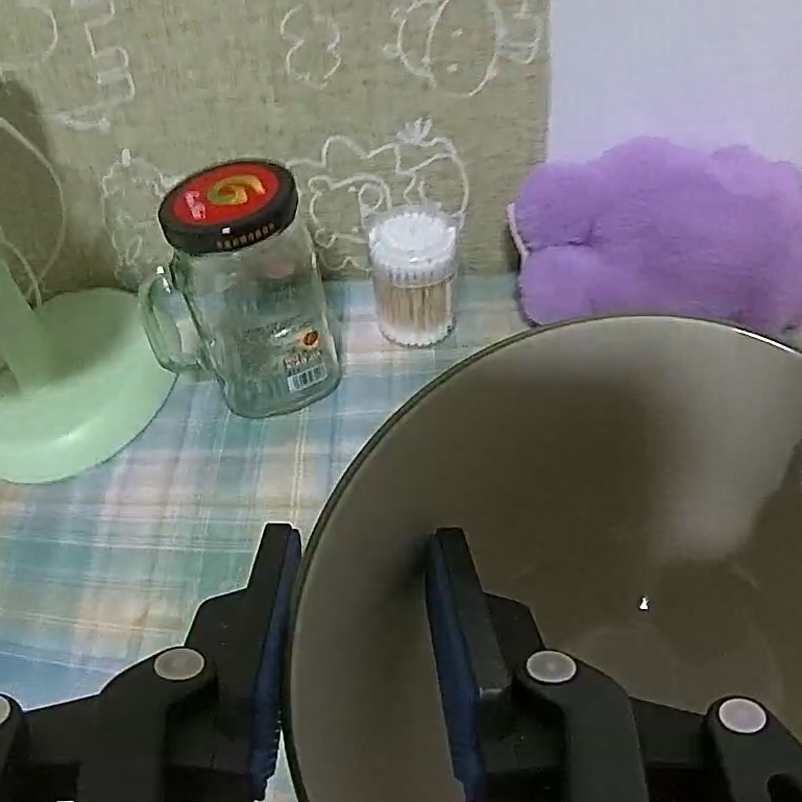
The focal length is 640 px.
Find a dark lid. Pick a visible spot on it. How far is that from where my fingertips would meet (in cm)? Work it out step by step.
Where the fingertips would meet: at (358, 542), depth ≈ 13.1 cm
Dark lid: at (227, 205), depth ≈ 29.8 cm
Forward = object depth − fingertip depth = 29.8 − 13.1 = 16.7 cm
Right of the fingertips ≈ -6.3 cm
Down from the fingertips ≈ -11.6 cm
Total distance = √(forward² + right² + down²) = √(16.7² + (-6.3)² + (-11.6)²) = 21.3 cm
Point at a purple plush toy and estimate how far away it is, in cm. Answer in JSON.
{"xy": [656, 224], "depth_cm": 34.7}
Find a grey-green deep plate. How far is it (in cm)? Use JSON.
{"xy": [615, 465], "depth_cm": 13.3}
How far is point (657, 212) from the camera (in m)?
0.34
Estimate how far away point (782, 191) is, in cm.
33.7
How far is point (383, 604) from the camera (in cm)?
11.2
